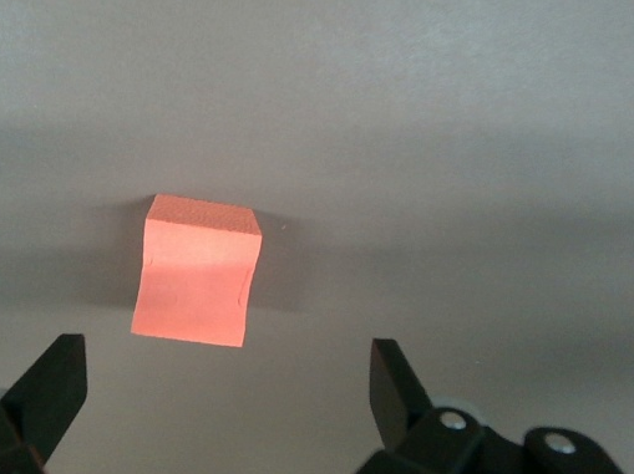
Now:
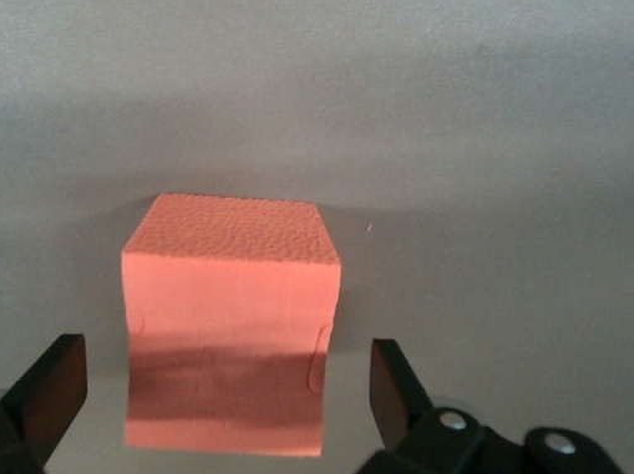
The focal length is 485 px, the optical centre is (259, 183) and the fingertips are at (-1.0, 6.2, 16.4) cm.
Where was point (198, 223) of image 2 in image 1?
[184, 210]
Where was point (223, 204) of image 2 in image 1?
[197, 203]
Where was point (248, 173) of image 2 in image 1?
[213, 187]
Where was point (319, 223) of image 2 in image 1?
[253, 218]
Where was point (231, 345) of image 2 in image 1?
[198, 275]
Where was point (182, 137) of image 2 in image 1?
[174, 161]
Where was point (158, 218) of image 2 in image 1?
[161, 206]
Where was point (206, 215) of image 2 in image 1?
[187, 207]
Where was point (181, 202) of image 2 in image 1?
[171, 199]
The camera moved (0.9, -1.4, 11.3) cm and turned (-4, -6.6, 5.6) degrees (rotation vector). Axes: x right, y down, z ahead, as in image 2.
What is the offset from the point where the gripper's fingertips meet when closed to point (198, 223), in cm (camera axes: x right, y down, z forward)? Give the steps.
Same point in image 1: (184, 210)
Lens distortion: small
Corrected for the turn = (184, 210) rotated by (4, 6.6, -5.6) degrees = (242, 180)
Shift in x = 242 - 198 = 44 px
Pixels from centre = 242 - 259 = -17 px
Depth = (focal length · move right - pixels from centre · move ahead) / shift = (485 · 0.9 - (-17) · 11.3) / 44 = (436.5 - (-192.1)) / 44 = 628.6 / 44 = 14.3 cm
Right of the camera = (x - centre x) · depth / focal length = (198 - 259) · 14.3 / 485 = -1.8 cm
Down from the camera = (y - centre y) · depth / focal length = (223 - 183) · 14.3 / 485 = 1.2 cm
Offset = (right, down, depth) - fingertips = (-1.8, 1.2, 14.3) - (-1.0, 6.2, 16.4) = (-0.8, -5.0, -2.1) cm
Between the fingers? no
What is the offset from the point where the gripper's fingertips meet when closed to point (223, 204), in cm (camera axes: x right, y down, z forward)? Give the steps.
Same point in image 1: (197, 203)
Lens distortion: small
Corrected for the turn = (197, 203) rotated by (4, 6.6, -5.6) degrees = (254, 172)
Shift in y = 172 - 204 = -32 px
Pixels from centre = 172 - 183 = -11 px
Depth = (focal length · move down - pixels from centre · move ahead) / shift = (485 · (-1.4) - (-11) · 11.3) / (-32) = (-679 - (-124.3)) / (-32) = -554.7 / (-32) = 17.3 cm
Right of the camera = (x - centre x) · depth / focal length = (223 - 259) · 17.3 / 485 = -1.3 cm
Down from the camera = (y - centre y) · depth / focal length = (204 - 183) · 17.3 / 485 = 0.7 cm
Offset = (right, down, depth) - fingertips = (-1.3, 0.7, 17.3) - (-1.0, 6.2, 16.4) = (-0.3, -5.5, 0.9) cm
Between the fingers? no
